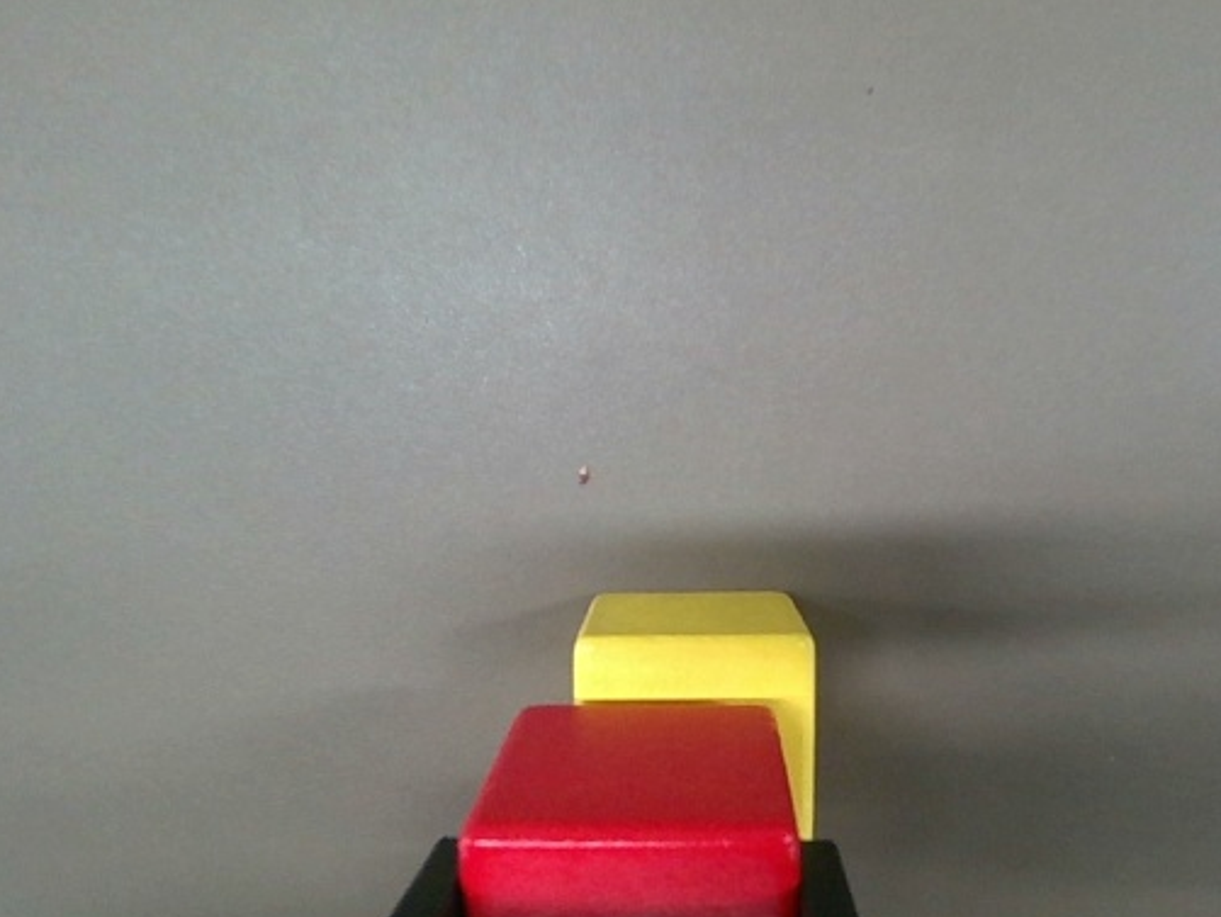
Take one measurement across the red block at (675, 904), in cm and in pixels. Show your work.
True size ≈ 4.8 cm
Opposite edges: (468, 904), (796, 904)
Apparent size = 796 - 468 = 328 px
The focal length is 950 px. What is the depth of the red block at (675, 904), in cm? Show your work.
Depth = focal length × true size / apparent size = 950 × 4.8 / 328 = 13.9 cm
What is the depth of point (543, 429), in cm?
23.0
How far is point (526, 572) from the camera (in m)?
0.235
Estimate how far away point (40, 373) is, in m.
0.226
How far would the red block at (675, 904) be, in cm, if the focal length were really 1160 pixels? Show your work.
Depth = focal length × true size / apparent size = 1160 × 4.8 / 328 = 17.0 cm
